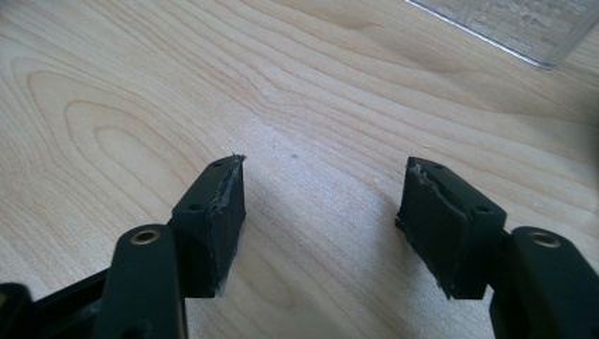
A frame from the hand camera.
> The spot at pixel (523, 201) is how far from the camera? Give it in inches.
About 4 inches from the camera.
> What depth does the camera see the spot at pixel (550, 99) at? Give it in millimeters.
I'd say 134 millimeters.
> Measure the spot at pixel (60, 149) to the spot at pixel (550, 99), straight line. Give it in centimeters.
21 centimeters or so.
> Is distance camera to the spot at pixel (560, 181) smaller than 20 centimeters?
Yep.
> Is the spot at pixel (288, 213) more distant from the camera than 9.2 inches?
Nope.
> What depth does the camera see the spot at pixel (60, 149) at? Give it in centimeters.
Depth: 12 centimeters.
